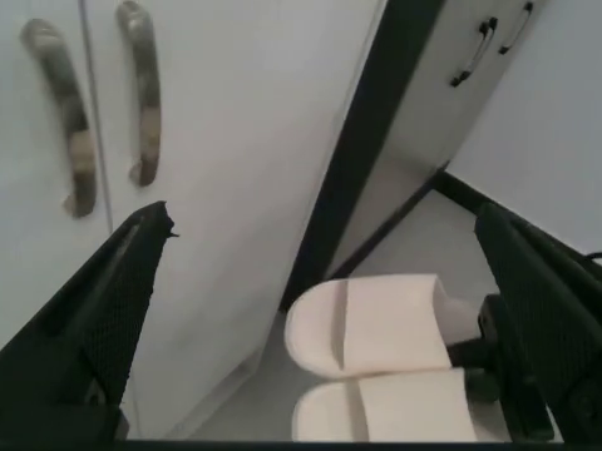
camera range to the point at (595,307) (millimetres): 86
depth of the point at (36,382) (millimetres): 66
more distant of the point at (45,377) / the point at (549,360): point at (549,360)
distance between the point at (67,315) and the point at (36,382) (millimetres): 17
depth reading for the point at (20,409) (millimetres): 62
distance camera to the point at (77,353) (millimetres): 72
